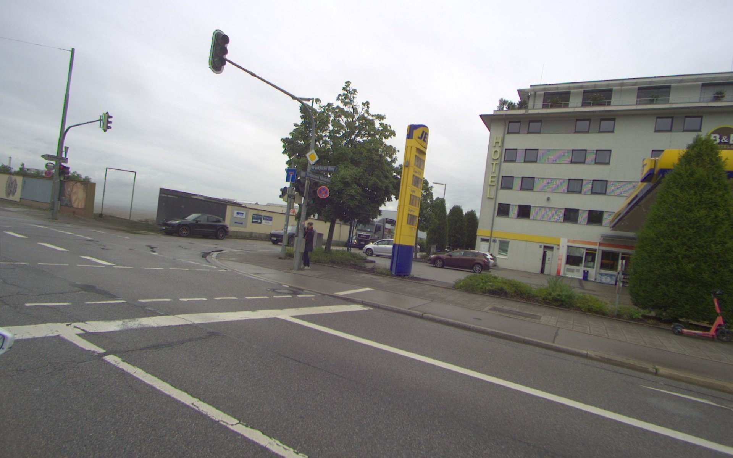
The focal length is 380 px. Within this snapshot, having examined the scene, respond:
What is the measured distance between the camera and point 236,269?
1227cm

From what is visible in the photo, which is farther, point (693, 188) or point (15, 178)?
point (15, 178)

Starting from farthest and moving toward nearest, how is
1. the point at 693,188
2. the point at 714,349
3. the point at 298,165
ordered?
1. the point at 298,165
2. the point at 693,188
3. the point at 714,349

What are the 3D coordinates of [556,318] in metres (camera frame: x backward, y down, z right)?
(-9.98, 2.01, 4.98)

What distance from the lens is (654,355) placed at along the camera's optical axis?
7390 mm

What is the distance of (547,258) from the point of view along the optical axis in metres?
35.5

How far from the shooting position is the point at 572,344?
7.47m

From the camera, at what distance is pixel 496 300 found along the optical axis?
1164 centimetres

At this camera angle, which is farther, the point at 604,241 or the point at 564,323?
the point at 604,241

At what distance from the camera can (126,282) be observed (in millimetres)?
7674

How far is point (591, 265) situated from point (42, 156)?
138 ft

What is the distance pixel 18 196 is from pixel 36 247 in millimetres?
27611

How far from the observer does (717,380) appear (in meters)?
6.19

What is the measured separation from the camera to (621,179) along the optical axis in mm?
33543

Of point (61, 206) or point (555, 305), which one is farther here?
point (61, 206)

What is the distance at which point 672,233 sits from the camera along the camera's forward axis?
1062cm

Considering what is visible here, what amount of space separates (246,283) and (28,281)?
14.0 ft

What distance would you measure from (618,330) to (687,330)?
1920 millimetres

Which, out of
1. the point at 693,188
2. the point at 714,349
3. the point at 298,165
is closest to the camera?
the point at 714,349

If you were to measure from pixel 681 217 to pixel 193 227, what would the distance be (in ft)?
82.4

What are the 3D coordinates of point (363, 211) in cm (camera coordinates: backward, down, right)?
(-1633, -116, -19)

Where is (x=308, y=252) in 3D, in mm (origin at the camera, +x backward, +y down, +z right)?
(-13986, 455, -2205)

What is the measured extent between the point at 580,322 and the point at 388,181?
33.0ft
